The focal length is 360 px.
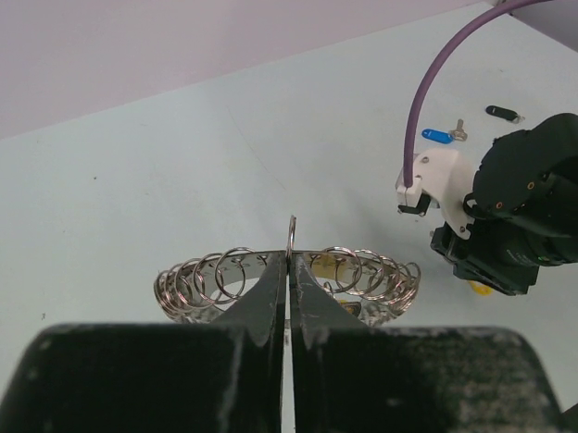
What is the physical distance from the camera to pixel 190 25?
0.608 meters

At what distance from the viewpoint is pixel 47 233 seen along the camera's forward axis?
1.569 ft

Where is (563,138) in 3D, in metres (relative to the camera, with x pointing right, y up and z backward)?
(0.152, 0.043, -0.197)

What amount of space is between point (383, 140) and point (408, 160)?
0.929 ft

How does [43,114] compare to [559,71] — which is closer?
[43,114]

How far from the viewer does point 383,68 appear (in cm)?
68.8

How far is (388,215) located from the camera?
48.2cm

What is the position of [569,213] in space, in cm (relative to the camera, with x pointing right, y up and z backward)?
(17.1, 0.2, -21.7)

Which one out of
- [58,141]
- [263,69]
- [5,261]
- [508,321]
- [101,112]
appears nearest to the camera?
[508,321]

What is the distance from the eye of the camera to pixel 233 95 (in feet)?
2.128

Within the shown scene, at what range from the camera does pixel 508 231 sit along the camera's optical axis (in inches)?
11.22

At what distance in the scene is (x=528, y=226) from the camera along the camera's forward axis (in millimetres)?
233

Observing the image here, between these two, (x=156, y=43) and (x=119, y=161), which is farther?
(x=156, y=43)

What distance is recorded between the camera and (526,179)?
21.3 centimetres

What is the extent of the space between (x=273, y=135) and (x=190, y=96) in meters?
0.188

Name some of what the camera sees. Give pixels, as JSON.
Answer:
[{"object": "keyring", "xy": [201, 278]}]

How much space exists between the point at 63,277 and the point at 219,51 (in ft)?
1.513

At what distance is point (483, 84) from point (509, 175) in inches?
20.46
